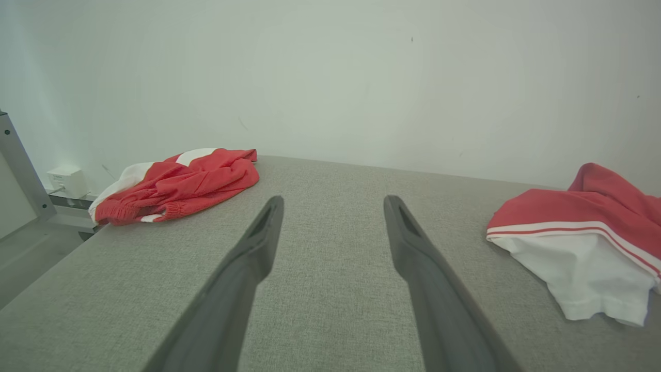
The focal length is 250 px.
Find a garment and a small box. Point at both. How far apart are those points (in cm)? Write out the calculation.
Garment: pixel (579, 243), depth: about 22.6 cm
Small box: pixel (64, 180), depth: about 70.5 cm
Gap in the image plane: about 104.6 cm
Depth gap = 70.5 - 22.6 = 47.9 cm
Straight-line distance = sqrt(gap in the image plane^2 + depth gap^2) = sqrt(104.6^2 + 47.9^2) = 115.0 cm
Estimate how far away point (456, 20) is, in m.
0.512
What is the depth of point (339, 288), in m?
0.233
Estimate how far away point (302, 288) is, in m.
0.231
